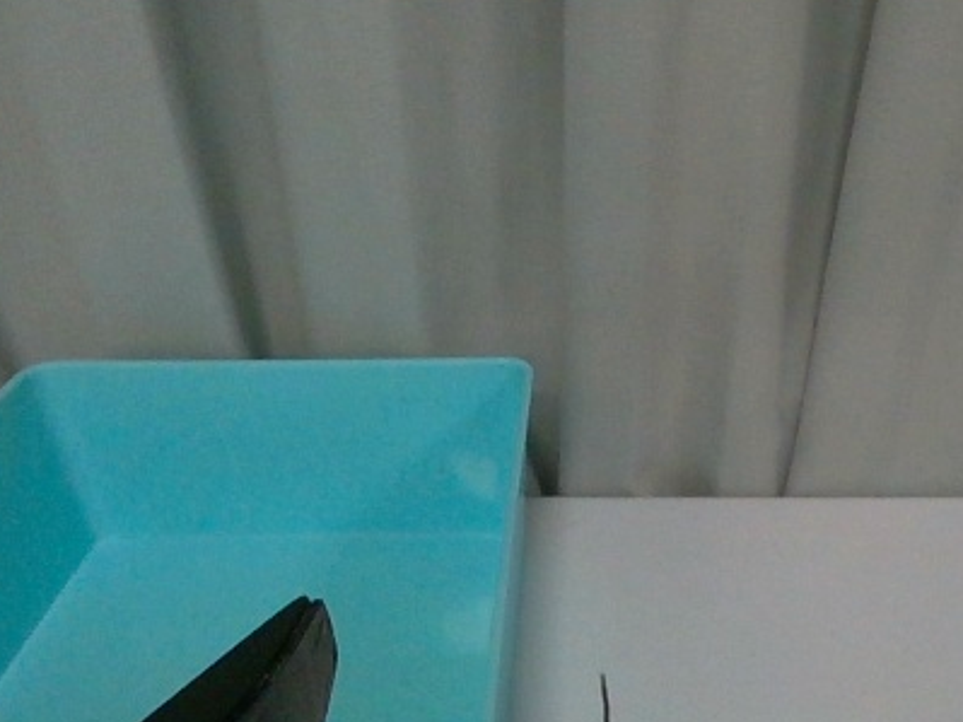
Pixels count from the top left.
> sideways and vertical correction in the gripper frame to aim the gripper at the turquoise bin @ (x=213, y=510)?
The alignment correction needed for the turquoise bin @ (x=213, y=510) in gripper coordinates is 21.6 centimeters to the left and 22.4 centimeters down.
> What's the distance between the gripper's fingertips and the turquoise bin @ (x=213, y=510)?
The separation between the fingertips and the turquoise bin @ (x=213, y=510) measures 44.7 centimeters.
